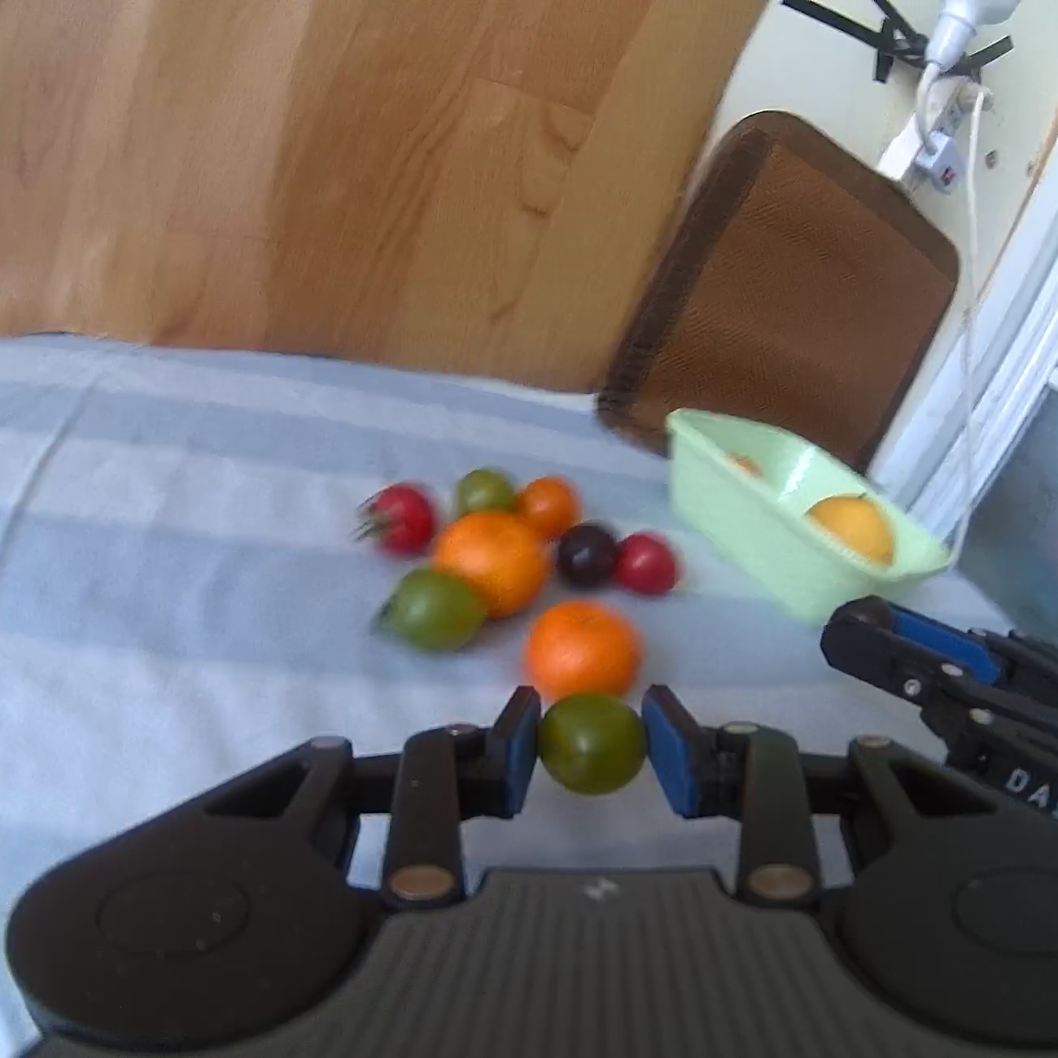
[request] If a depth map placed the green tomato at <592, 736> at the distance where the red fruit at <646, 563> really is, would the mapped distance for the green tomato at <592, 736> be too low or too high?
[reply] Too high.
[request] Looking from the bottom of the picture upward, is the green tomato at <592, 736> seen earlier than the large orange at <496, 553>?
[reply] Yes.
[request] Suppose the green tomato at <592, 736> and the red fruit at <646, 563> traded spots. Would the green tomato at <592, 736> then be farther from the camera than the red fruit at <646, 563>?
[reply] Yes.
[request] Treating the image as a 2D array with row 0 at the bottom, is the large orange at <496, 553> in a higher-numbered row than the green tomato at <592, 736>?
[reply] Yes.
